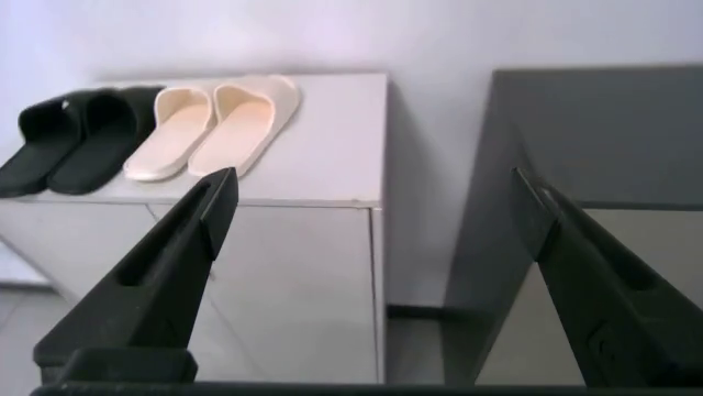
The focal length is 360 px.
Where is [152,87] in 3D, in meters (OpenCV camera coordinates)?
(-0.307, -0.171, 0.556)

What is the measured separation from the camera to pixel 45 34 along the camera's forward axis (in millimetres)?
575

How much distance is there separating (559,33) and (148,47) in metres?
0.642

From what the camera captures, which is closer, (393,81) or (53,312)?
(393,81)

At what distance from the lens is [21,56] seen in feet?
1.978

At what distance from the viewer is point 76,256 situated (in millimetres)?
507

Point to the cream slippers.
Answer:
[214, 121]

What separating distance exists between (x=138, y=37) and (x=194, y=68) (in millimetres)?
92

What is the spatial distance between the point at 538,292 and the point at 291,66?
1.601 feet

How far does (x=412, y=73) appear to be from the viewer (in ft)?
1.931

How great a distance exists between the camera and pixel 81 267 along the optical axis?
52.9cm

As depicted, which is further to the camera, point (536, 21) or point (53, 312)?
point (53, 312)

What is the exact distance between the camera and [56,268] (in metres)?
0.535

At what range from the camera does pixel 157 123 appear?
498mm

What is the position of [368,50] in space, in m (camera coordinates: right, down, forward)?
(0.030, -0.231, 0.564)

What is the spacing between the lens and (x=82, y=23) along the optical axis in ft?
1.834

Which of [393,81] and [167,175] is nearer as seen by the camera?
[167,175]

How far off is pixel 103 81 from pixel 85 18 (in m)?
0.106
